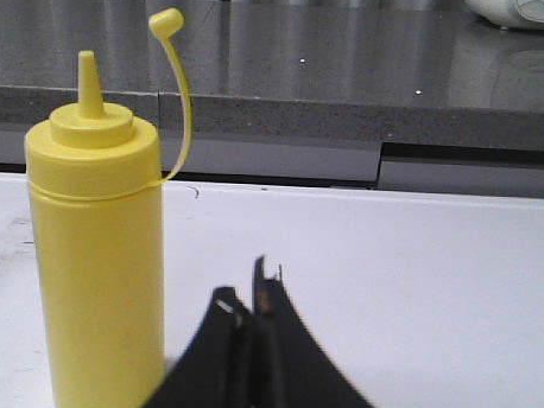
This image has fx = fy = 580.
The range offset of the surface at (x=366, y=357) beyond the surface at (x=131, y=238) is 12.1 centimeters.
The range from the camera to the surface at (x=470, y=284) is 47.4 centimeters.
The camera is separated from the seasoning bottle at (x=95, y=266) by 26.7 centimeters.
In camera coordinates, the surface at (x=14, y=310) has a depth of 40.7 centimeters.
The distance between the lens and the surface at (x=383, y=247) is 51.5 centimeters.
